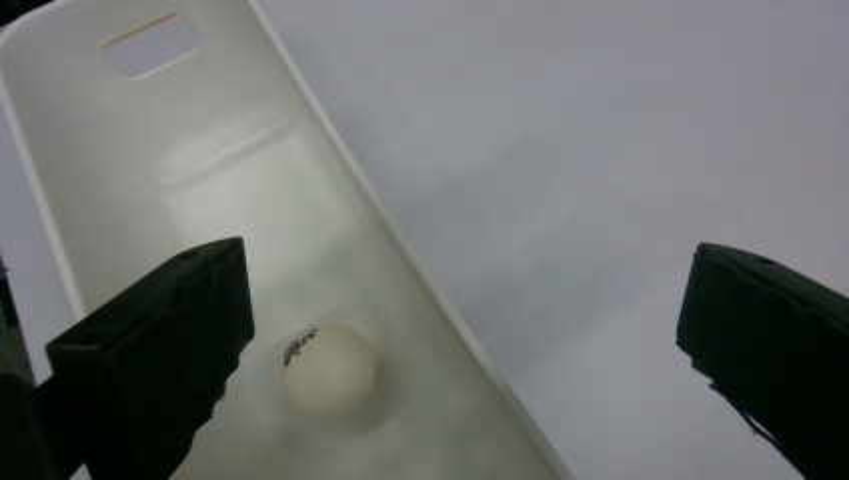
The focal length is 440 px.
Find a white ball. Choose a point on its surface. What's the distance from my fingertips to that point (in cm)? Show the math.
Where the fingertips would meet: at (461, 269), depth ≈ 11.4 cm
White ball: at (327, 369), depth ≈ 17.3 cm
Forward = object depth - fingertip depth = 17.3 - 11.4 = 5.9 cm
Right of the fingertips ≈ -4.8 cm
Down from the fingertips ≈ 4.4 cm
Straight-line distance = √(forward² + right² + down²) = √(5.9² + (-4.8)² + 4.4²) = 8.8 cm
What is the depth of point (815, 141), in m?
0.237
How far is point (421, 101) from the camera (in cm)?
26.0
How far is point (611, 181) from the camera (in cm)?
23.5
